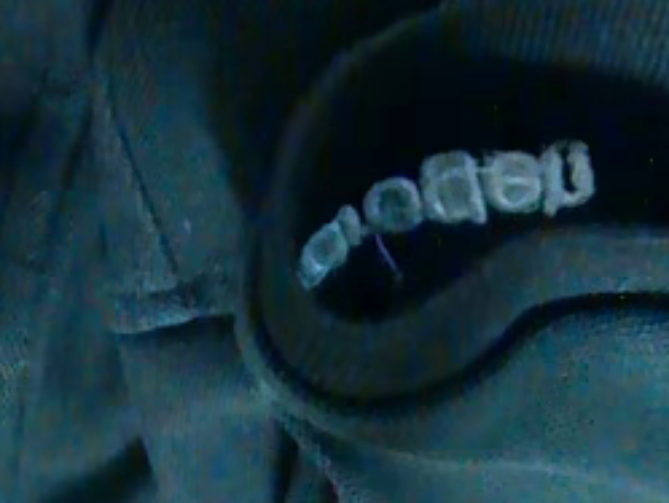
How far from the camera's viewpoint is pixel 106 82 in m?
0.120

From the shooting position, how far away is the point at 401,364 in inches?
4.67

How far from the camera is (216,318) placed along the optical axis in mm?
127

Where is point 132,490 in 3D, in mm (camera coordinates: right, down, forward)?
(-33, 39, 137)

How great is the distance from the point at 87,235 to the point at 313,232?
3.3cm

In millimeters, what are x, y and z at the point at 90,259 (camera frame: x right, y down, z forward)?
(-36, 1, 126)

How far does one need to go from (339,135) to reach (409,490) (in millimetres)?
51

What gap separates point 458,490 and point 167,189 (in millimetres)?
60

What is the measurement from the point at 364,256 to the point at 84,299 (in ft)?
0.137

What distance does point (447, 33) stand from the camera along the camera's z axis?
120 millimetres

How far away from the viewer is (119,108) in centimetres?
12.1

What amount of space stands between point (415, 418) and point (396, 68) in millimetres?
46

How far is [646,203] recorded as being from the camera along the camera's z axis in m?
0.126

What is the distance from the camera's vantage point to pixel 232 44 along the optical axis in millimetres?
121

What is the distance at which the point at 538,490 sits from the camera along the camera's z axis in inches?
5.20

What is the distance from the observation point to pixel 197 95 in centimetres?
12.1

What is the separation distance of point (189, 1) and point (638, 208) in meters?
0.065

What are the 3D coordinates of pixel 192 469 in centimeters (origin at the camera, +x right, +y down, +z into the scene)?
(-2.2, 3.3, 13.0)
